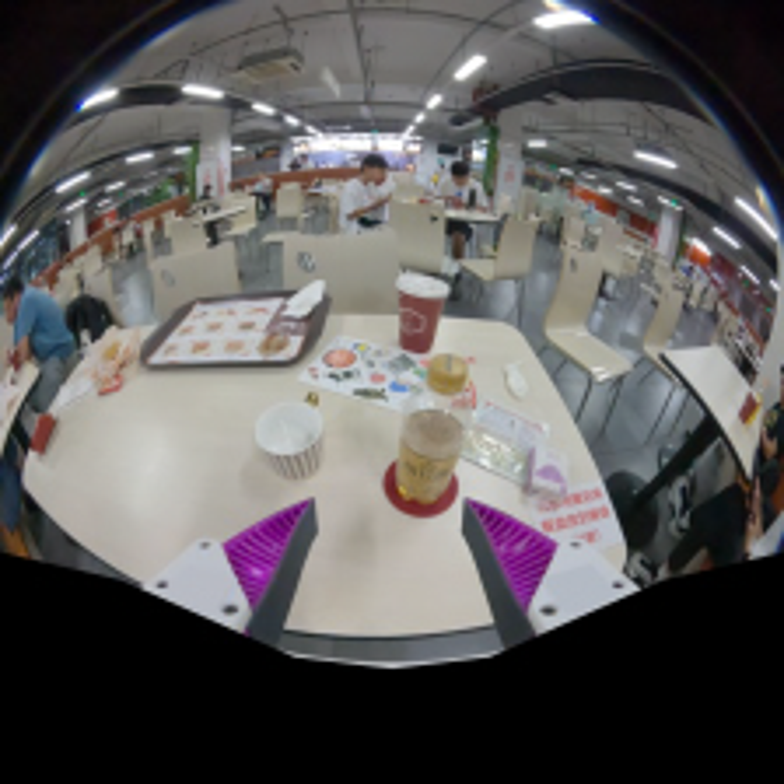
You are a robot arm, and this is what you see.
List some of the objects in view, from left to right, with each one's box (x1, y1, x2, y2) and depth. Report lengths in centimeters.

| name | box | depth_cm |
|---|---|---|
| brown serving tray | [140, 290, 332, 371] | 54.8 |
| beige chair | [150, 242, 242, 322] | 76.3 |
| sticker sheet | [150, 298, 304, 364] | 58.0 |
| beige chair | [164, 220, 206, 256] | 178.5 |
| striped paper cup | [256, 402, 322, 480] | 35.2 |
| beige chair | [276, 182, 304, 231] | 329.6 |
| beige chair | [284, 228, 399, 315] | 85.6 |
| crumpled white napkin | [284, 280, 326, 318] | 63.6 |
| sticker sheet | [301, 336, 430, 410] | 50.3 |
| red round coaster | [385, 462, 458, 518] | 32.7 |
| beige chair | [388, 200, 444, 276] | 161.5 |
| clear plastic bottle | [396, 354, 472, 504] | 23.8 |
| dark red paper cup | [399, 273, 448, 354] | 47.9 |
| beige chair | [462, 217, 539, 318] | 168.5 |
| beige chair | [539, 248, 634, 434] | 133.9 |
| beige chair | [560, 217, 584, 248] | 351.8 |

